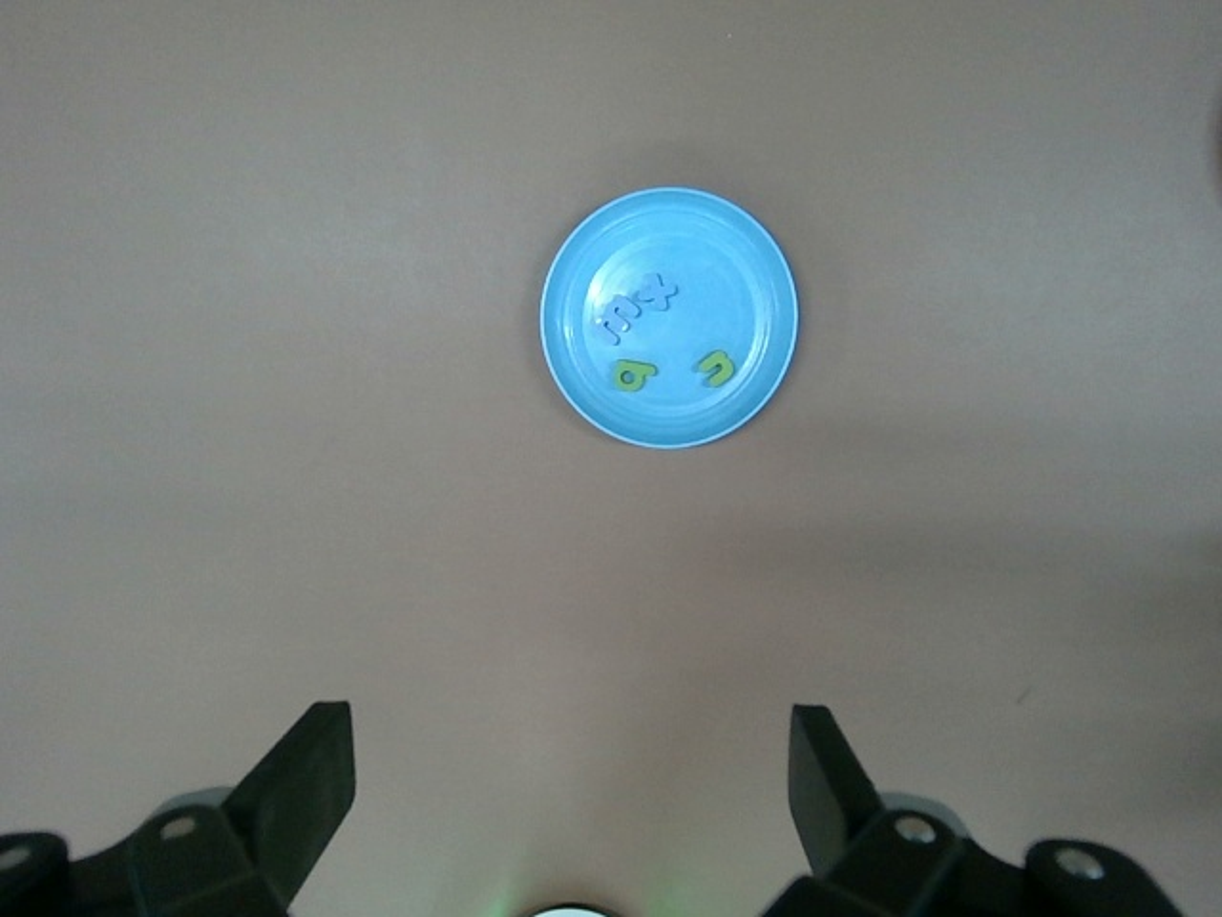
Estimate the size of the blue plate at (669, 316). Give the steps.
True size ≈ 19.9 cm
Edges: (669, 188), (669, 447)
Apparent size = 447 - 188 = 259 px
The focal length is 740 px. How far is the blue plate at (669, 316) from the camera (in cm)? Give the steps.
Depth = focal length · true size / apparent size = 740 · 19.9 / 259 = 56.9 cm
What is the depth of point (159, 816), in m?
0.11
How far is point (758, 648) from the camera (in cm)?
64.7
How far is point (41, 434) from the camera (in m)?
0.64
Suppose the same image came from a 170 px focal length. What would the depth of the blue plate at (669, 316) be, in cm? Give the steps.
Depth = focal length · true size / apparent size = 170 · 19.9 / 259 = 13.1 cm
